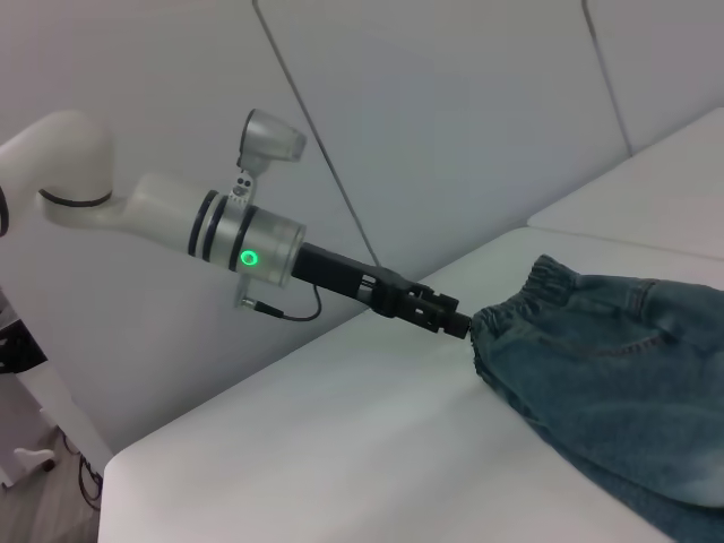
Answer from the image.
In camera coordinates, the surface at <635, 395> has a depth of 19.5 inches.
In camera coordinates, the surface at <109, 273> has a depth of 31.4 inches.
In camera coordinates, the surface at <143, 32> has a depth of 29.9 inches.
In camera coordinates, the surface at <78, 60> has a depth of 29.3 inches.
